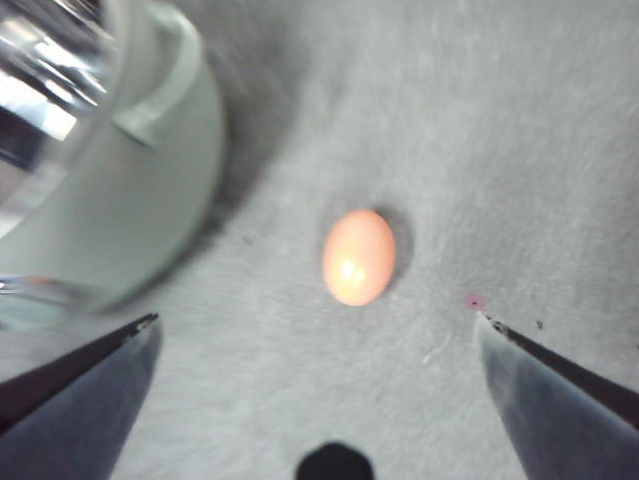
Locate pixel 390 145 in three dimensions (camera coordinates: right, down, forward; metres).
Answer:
(0.050, -0.066, 0.320)

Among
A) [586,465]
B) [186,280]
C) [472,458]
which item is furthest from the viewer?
[186,280]

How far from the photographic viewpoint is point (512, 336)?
0.379 feet

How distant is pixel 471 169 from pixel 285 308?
0.15 m

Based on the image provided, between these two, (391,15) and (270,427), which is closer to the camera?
(270,427)

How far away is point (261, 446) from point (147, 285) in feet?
0.47

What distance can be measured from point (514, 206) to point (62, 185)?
0.828ft

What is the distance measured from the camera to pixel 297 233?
321 millimetres

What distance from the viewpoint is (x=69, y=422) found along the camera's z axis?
87 mm

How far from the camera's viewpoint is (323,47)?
359 millimetres

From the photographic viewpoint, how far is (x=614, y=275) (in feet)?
0.85

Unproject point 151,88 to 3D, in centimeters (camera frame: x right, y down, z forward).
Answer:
(-8.9, -8.0, 24.5)

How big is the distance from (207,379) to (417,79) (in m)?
0.26

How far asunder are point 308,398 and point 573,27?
0.991ft

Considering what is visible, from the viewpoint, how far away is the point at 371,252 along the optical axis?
0.27 m

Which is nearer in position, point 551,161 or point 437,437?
point 437,437

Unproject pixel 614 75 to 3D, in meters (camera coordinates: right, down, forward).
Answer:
(0.189, -0.105, 0.290)

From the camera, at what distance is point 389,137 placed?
1.056ft

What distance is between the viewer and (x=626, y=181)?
10.65 inches

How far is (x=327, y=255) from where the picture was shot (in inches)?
11.08

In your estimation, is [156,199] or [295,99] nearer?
[156,199]

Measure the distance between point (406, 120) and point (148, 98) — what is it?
17.1cm

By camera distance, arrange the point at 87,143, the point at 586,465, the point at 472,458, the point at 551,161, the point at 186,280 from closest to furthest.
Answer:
the point at 586,465 < the point at 87,143 < the point at 472,458 < the point at 551,161 < the point at 186,280
